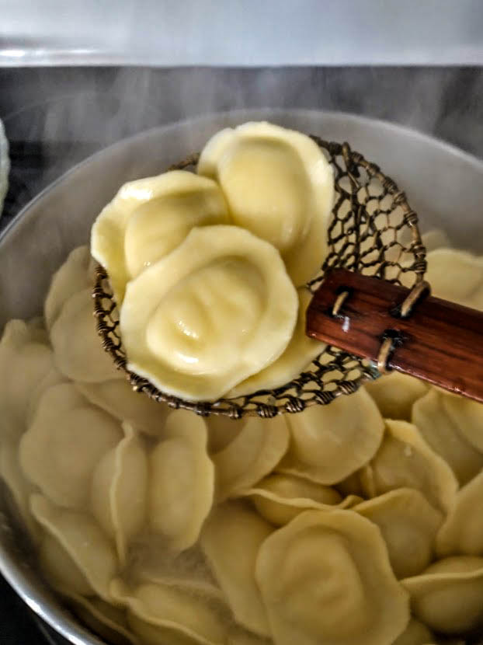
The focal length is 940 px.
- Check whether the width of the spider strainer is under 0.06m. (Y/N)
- N
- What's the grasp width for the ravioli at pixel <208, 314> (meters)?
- 0.067m
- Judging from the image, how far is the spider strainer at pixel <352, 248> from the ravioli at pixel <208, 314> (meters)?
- 0.090m
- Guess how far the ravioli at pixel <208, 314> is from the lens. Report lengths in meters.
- 0.337m
